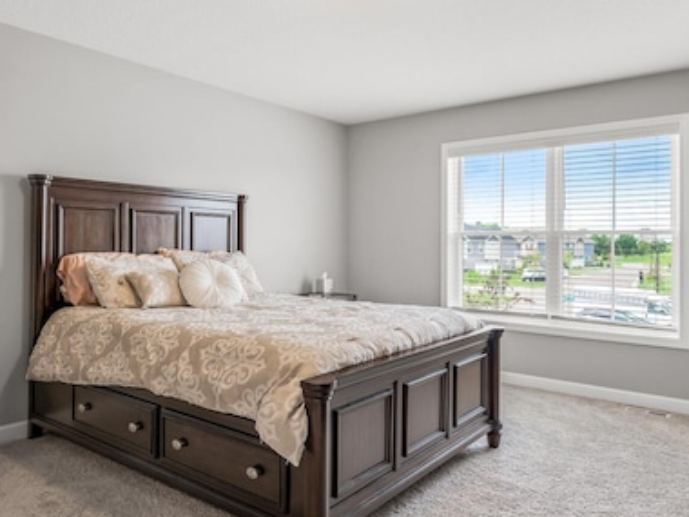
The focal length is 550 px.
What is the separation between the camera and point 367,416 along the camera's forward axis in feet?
7.48

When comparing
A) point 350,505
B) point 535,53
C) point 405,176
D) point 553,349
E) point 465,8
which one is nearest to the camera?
point 350,505

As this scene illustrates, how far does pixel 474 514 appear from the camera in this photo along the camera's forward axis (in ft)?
8.01

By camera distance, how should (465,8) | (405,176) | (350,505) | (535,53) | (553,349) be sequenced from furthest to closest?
1. (405,176)
2. (553,349)
3. (535,53)
4. (465,8)
5. (350,505)

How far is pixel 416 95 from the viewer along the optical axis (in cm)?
463

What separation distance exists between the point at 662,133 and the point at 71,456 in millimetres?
4446

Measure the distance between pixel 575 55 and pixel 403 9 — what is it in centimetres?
139

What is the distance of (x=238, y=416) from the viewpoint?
7.24 feet

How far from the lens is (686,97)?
3.91 meters

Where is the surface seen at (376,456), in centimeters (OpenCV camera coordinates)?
(13, 84, 235)

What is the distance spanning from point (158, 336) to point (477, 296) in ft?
10.7

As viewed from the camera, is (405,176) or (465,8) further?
(405,176)

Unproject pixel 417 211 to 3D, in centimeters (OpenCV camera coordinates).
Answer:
(71, -46, 529)

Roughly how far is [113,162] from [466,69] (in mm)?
2575

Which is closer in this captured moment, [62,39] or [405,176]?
[62,39]

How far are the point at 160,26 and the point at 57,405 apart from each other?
2295mm

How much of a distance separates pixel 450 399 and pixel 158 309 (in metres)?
1.72

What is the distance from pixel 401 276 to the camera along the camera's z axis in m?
5.41

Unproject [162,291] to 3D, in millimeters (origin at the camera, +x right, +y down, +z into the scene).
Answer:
(-1097, 196, 3294)

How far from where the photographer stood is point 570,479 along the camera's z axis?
280 centimetres

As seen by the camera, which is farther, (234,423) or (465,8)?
(465,8)

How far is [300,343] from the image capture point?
7.13 feet

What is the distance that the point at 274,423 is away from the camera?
6.59 ft
